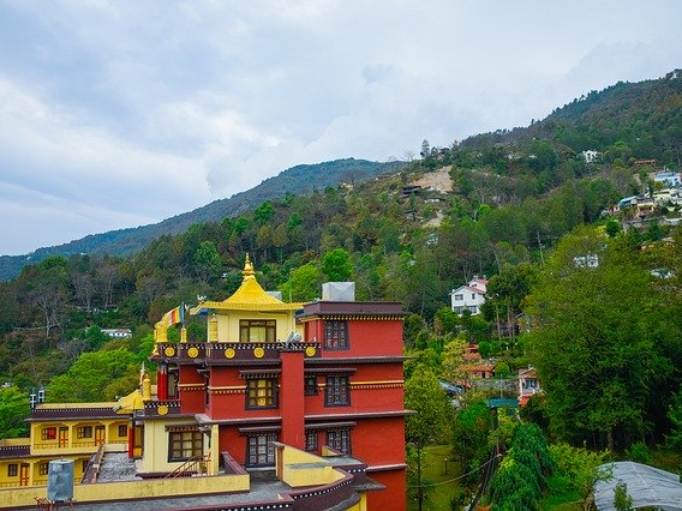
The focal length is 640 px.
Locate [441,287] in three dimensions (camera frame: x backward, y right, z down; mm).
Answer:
(-67478, 10604, 3375)

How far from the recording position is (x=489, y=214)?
7995 cm

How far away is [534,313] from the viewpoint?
104 ft

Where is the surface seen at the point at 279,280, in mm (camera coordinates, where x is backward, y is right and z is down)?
(-79658, -7729, 3088)

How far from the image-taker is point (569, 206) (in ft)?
263

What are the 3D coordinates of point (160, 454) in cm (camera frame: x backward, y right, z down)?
(-2194, -623, 685)

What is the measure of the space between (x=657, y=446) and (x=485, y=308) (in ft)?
94.2

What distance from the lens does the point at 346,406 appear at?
23391mm

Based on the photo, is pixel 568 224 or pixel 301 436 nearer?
pixel 301 436

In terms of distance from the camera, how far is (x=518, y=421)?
101ft

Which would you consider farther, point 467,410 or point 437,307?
point 437,307

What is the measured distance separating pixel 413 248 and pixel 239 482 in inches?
2556

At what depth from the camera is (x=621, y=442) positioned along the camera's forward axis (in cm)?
2819

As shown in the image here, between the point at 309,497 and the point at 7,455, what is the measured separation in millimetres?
23265

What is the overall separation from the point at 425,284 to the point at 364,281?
6.19m

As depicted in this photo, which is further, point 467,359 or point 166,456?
point 467,359

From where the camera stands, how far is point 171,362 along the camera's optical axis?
23367 mm

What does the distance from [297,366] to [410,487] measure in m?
10.0

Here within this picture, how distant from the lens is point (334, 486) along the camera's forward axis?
15.4 meters

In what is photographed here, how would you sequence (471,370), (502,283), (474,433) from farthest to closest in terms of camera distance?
1. (502,283)
2. (471,370)
3. (474,433)

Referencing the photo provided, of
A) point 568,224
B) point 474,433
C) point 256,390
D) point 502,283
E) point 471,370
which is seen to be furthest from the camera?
point 568,224

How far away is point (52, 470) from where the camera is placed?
1344 centimetres

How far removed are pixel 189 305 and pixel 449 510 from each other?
5587 cm
